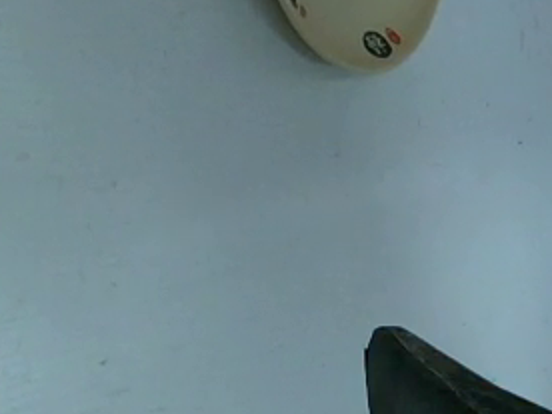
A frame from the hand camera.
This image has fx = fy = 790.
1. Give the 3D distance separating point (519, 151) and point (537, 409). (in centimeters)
About 47.7 cm apart.
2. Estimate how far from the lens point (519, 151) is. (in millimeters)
The camera is 559 mm from point (519, 151).
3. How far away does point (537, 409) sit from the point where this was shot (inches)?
4.1 in or so.
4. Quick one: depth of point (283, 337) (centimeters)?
Approximately 37.8 cm.
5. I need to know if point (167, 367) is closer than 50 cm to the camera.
Yes
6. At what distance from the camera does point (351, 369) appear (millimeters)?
421 mm, roughly.
